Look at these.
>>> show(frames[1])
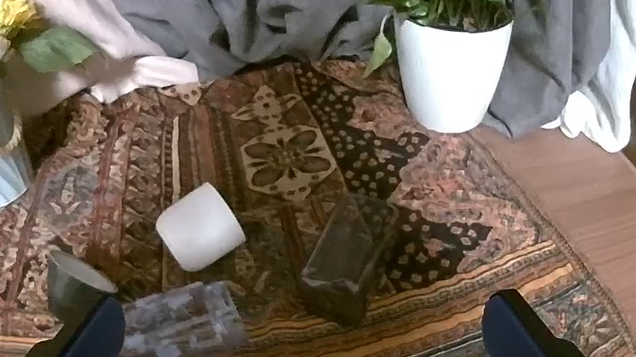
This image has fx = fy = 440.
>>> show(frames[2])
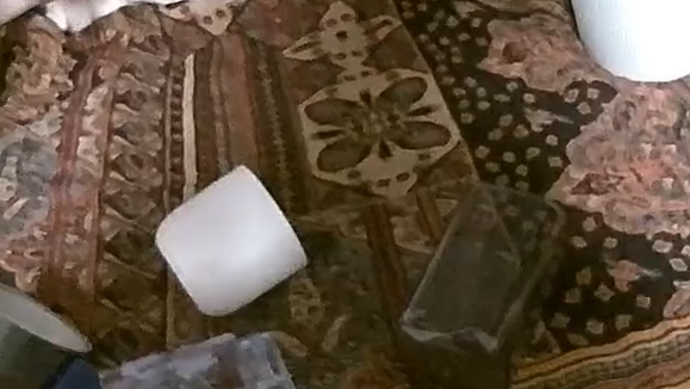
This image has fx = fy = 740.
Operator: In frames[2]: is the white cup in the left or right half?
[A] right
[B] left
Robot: B
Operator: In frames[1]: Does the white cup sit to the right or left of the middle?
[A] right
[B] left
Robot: B
